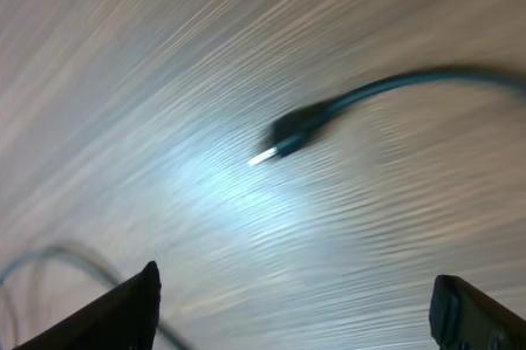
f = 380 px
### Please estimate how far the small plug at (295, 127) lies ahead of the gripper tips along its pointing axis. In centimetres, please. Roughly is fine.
About 12 cm along the axis.

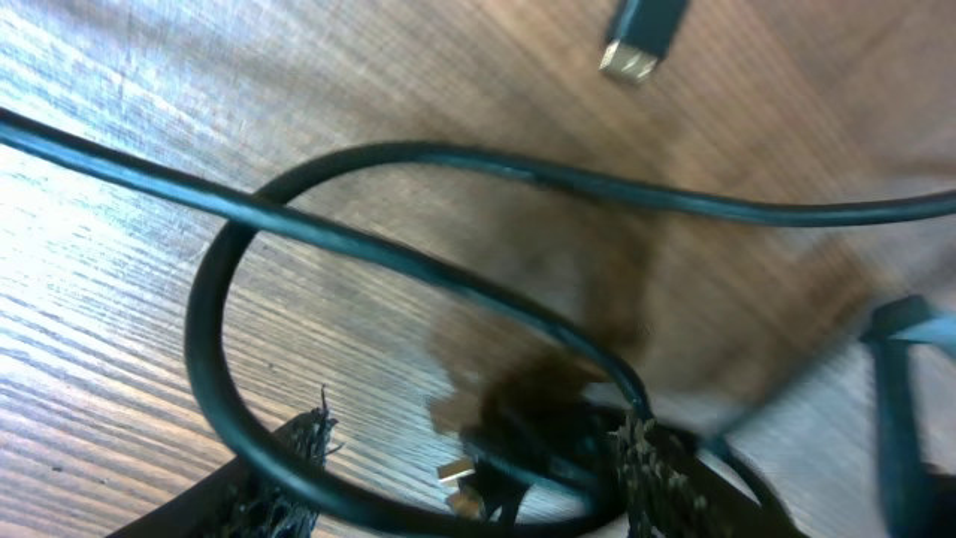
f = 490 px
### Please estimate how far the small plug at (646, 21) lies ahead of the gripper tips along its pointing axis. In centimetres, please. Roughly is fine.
About 6 cm along the axis.

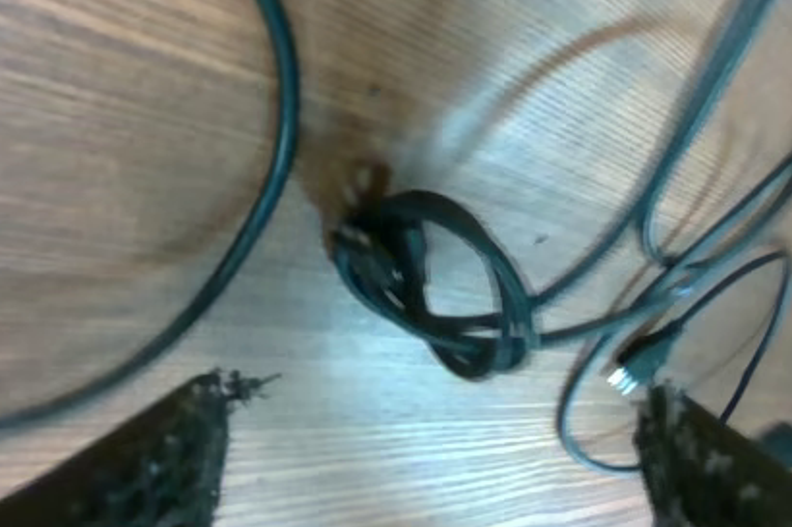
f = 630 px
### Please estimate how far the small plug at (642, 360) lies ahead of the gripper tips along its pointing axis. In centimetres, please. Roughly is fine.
About 21 cm along the axis.

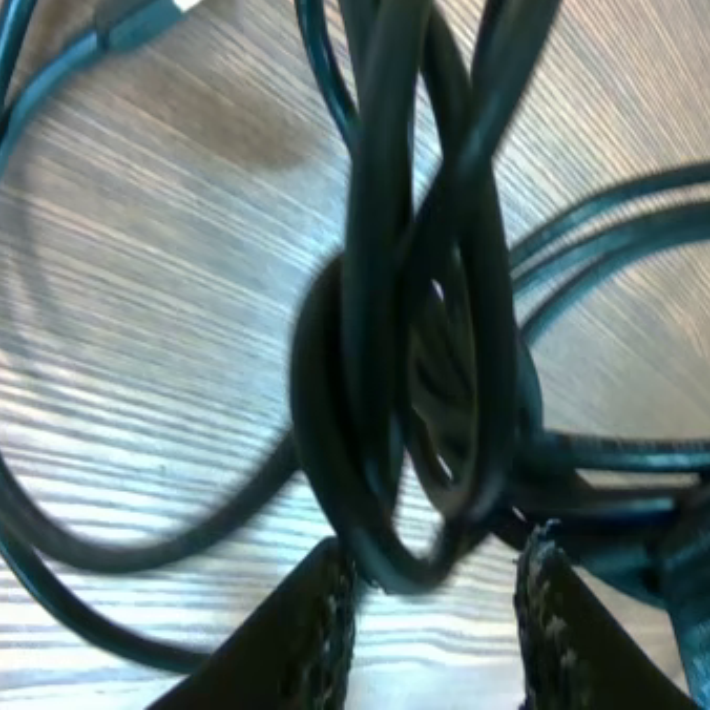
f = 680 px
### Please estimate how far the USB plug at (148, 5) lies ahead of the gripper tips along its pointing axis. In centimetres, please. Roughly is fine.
About 11 cm along the axis.

